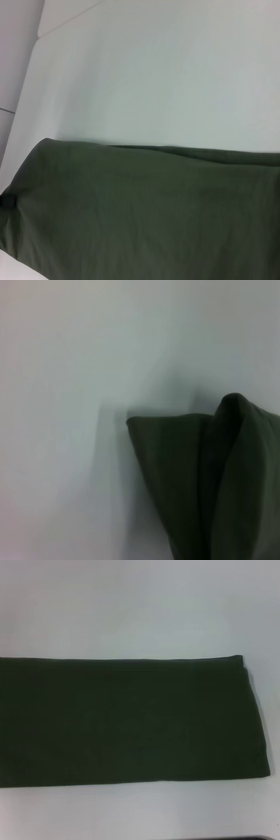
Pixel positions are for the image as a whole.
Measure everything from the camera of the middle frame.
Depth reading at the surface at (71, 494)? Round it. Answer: 0.19 m.
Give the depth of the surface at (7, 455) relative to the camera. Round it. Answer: 0.18 m.
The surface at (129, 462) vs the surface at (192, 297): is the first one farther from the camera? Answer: No.
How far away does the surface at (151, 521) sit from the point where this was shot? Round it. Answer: 0.22 m.
